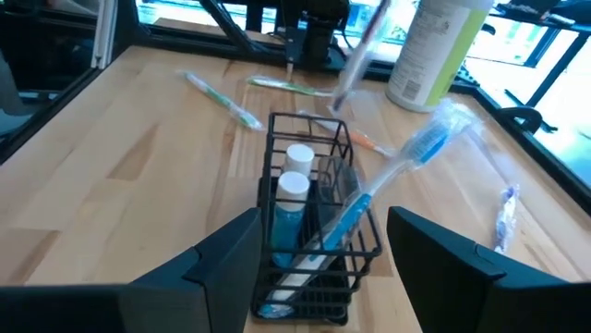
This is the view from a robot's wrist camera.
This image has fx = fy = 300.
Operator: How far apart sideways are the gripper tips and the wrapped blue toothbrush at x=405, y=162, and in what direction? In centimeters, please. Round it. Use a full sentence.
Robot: Seen from the wrist camera, the wrapped blue toothbrush at x=405, y=162 is offset from the fingertips by 5 centimeters right.
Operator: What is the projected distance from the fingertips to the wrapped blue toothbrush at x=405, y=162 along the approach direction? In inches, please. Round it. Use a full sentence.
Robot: Counting only the direction the gripper points, the wrapped blue toothbrush at x=405, y=162 is ahead of the jaw tips by 3 inches.
